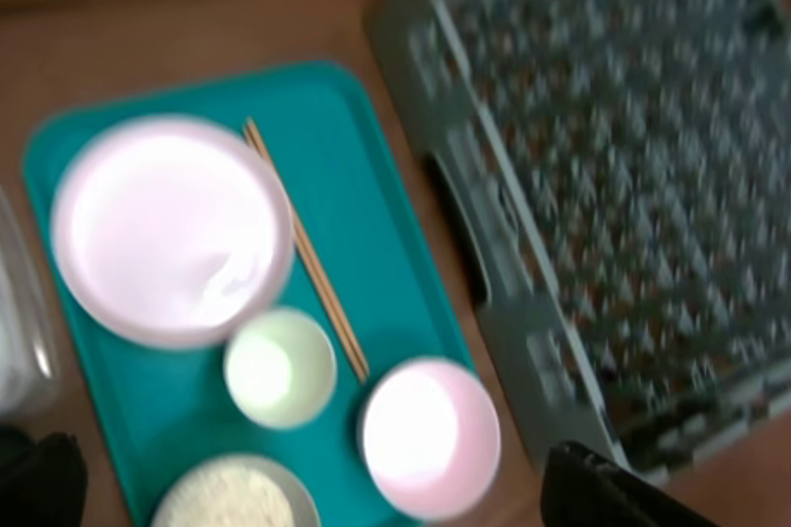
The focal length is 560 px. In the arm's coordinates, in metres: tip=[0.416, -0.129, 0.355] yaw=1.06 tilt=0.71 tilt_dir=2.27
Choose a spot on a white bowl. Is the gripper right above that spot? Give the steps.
White bowl: pixel (173, 251)
Where the gripper would land: (176, 395)
Error right in the picture: about -0.009 m
Error up in the picture: about 0.114 m
Picture right, in the arm's axes = (cos(yaw), sin(yaw)) = (cos(1.06), sin(1.06)) = (0.489, 0.872)
Picture up, in the arm's axes = (-sin(yaw), cos(yaw)) = (-0.872, 0.489)
Move = error right * picture right + error up * picture up = -0.009 * (0.489, 0.872) + 0.114 * (-0.872, 0.489) = (-0.104, 0.048) m
Target = tip + move = (0.416, -0.129) + (-0.104, 0.048) = (0.312, -0.081) m
Length of the move = sqrt((-0.104)^2 + 0.048^2) = 0.115 m
Lined up (within 0.02 m)? 0.115 >= 0.02, so no
